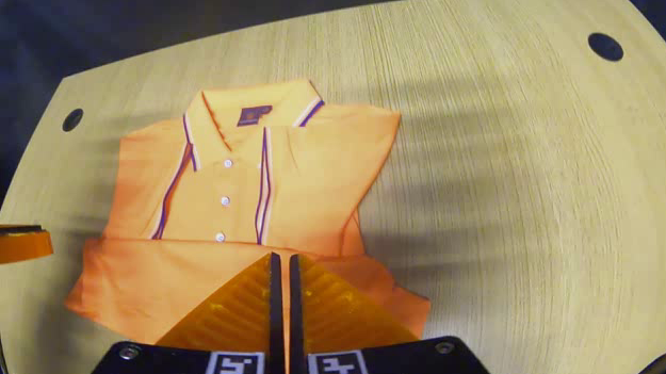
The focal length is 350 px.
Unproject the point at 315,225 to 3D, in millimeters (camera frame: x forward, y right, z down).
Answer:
(292, -14, 37)

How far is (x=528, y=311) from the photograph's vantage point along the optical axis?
0.742 feet

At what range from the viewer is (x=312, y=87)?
1.184 ft

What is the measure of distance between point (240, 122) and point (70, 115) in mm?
364

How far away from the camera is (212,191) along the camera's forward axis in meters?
0.333

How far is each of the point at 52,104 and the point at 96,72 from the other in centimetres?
12.6

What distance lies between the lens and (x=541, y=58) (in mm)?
324

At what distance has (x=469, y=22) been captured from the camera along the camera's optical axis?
14.55 inches

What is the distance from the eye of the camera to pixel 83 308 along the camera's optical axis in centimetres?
29.1

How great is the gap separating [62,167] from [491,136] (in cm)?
56.9

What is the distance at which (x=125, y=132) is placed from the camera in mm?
406

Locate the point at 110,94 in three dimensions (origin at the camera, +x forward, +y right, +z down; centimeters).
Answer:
(45.5, -36.3, -15.9)

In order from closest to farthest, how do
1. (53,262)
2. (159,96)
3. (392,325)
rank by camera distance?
(392,325)
(53,262)
(159,96)

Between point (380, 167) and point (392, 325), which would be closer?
point (392, 325)

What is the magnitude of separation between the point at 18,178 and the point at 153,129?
1.097ft

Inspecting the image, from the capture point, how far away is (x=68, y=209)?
1.196 ft

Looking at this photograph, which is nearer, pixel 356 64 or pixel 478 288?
pixel 478 288

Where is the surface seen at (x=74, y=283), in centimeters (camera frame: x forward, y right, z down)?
(31.2, -29.4, 15.4)

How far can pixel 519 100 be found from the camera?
311 millimetres

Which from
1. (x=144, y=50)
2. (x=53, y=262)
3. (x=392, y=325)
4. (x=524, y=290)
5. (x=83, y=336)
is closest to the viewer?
(x=392, y=325)

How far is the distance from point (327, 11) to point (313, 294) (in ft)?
1.437

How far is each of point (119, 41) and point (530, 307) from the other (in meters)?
0.685

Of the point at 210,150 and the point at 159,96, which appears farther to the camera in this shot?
the point at 159,96
